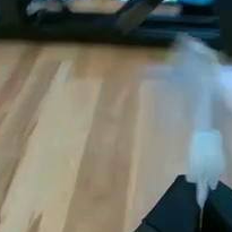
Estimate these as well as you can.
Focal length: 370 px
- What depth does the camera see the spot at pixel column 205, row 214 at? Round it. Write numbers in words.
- Eight centimetres
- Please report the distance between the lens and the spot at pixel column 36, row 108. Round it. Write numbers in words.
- Thirty-nine centimetres
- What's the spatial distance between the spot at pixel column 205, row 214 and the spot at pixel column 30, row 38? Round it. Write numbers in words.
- Forty-seven centimetres
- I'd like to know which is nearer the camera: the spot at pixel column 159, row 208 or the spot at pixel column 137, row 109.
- The spot at pixel column 159, row 208
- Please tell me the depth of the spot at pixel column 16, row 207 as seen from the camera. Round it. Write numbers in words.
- Twenty-nine centimetres
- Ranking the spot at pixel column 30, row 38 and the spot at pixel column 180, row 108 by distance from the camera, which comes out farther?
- The spot at pixel column 30, row 38
